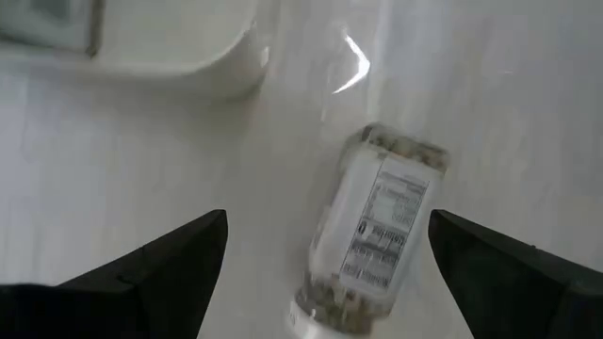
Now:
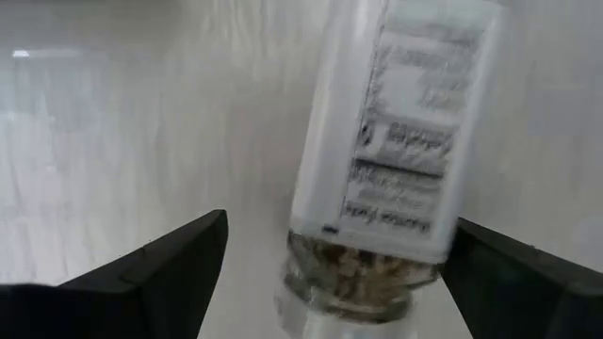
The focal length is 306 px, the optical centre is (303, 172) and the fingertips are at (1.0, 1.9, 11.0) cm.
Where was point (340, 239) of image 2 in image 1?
[339, 282]
